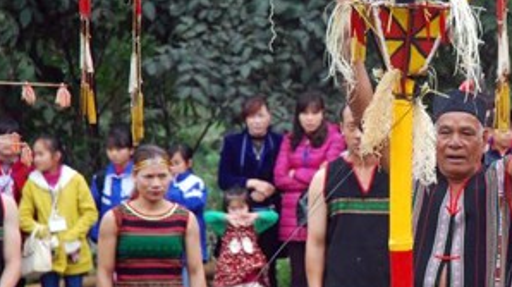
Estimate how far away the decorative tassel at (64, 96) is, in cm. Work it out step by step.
Edge pixels: (64, 83), (61, 109)
Real size ≈ 12.7 cm
Size in the image = √((64 - 61)² + (109 - 83)²) = 26 px
Focal length ≈ 1410 px
Depth = focal length × real size / size in the image = 1410 × 12.7 / 26 = 688.7 cm
